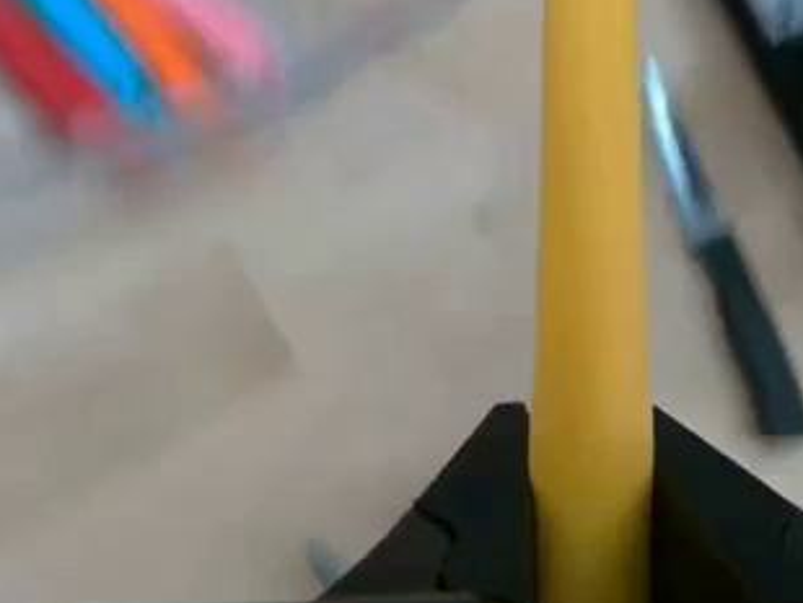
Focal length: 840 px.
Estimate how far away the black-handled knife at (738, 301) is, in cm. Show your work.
Physical size: about 18.0 cm
Endpoints: (646, 62), (790, 434)
Apparent size = sqrt((790 - 646)^2 + (434 - 62)^2) = 399 px
Distance from the camera = focal length * physical size / apparent size = 840 * 18.0 / 399 = 37.9 cm
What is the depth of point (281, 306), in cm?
27.7
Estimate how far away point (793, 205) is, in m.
0.419
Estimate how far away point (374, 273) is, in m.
0.297
